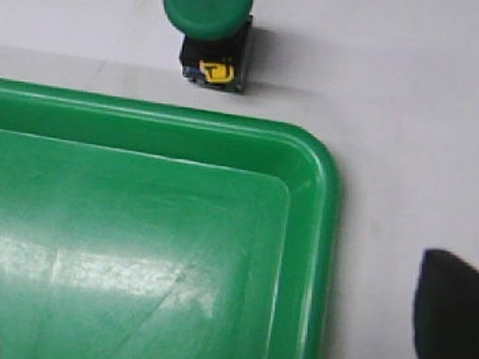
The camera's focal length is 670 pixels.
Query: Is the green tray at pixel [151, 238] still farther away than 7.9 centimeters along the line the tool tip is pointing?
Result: Yes
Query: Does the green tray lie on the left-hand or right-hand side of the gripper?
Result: Left
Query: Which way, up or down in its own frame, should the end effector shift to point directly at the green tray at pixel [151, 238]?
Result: Down
